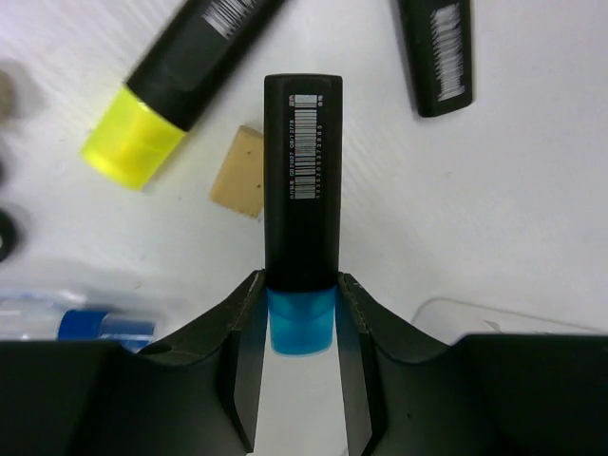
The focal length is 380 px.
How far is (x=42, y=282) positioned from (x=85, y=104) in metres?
0.088

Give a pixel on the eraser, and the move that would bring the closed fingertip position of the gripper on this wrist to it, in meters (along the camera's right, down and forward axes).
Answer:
(238, 171), offset (-0.025, -0.043, 0.001)

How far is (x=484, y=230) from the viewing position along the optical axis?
189mm

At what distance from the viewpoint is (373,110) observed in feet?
0.508

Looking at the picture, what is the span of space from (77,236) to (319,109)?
123 mm

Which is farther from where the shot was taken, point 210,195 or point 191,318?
point 191,318

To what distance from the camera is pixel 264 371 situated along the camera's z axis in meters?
0.215

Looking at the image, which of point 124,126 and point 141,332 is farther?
point 141,332

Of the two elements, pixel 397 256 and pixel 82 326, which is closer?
pixel 82 326

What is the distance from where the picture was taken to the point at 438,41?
0.435ft

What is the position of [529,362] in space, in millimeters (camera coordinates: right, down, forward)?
(20, 12, 32)

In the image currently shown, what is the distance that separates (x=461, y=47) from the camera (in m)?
0.136

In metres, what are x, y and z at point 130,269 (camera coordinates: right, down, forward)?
(-0.080, 0.020, 0.175)

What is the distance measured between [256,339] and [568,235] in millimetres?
184

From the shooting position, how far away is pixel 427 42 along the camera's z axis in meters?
0.132

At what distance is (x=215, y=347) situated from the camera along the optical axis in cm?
7.3

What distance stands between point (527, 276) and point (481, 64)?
0.121m

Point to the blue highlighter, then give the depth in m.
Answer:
(302,171), 0.118 m

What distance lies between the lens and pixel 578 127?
169 millimetres
